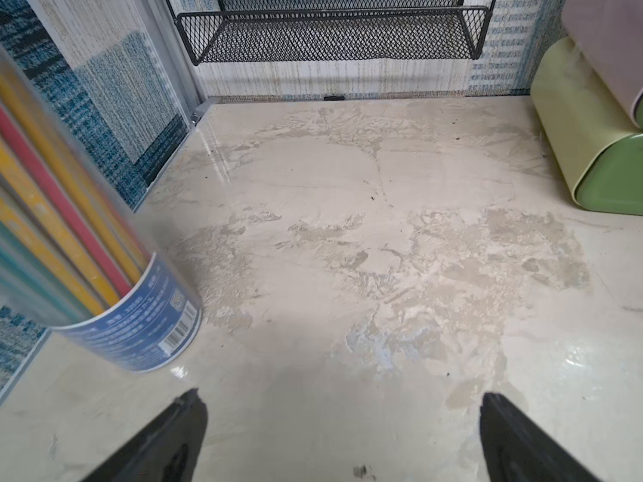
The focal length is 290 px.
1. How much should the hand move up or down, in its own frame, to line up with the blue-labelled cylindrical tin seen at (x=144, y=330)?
Down: 34 mm.
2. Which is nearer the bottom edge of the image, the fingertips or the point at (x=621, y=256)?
The fingertips.
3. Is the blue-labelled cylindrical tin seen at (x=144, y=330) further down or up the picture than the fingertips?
Up.
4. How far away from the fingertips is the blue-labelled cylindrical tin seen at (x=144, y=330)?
Roughly 144 mm.
